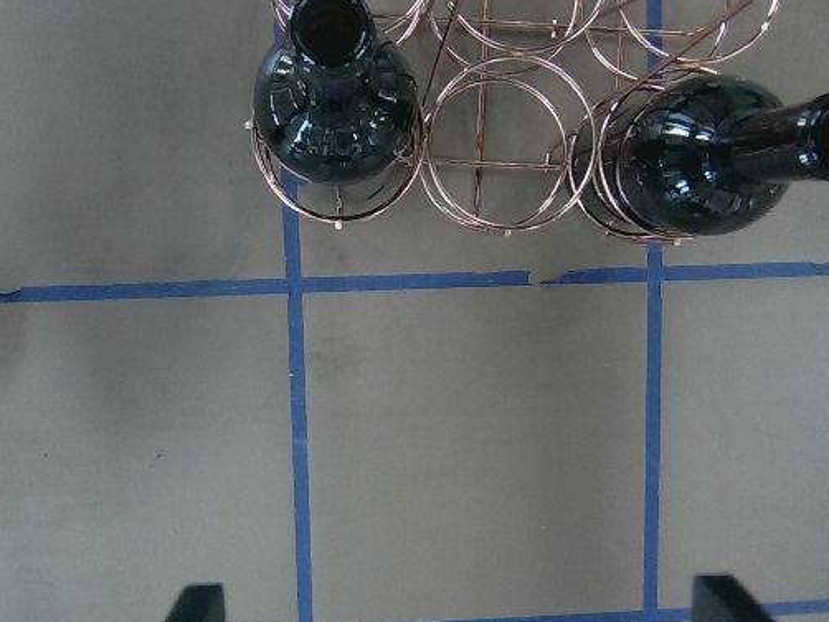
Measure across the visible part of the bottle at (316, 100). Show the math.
True size ≈ 7.0 cm
Edges: (264, 139), (394, 43)
Size in pixels = √((394 - 264)² + (139 - 43)²) = 162 px
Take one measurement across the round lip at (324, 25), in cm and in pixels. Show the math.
True size ≈ 2.4 cm
Edges: (289, 25), (369, 25)
Size in pixels = 369 - 289 = 80 px
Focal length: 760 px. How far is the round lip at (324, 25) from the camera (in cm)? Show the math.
Depth = focal length × true size / size in pixels = 760 × 2.4 / 80 = 22.8 cm
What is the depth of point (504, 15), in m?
0.486
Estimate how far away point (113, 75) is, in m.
0.479
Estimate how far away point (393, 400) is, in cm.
50.8
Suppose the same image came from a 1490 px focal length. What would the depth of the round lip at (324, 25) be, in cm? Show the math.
Depth = focal length × true size / size in pixels = 1490 × 2.4 / 80 = 44.7 cm
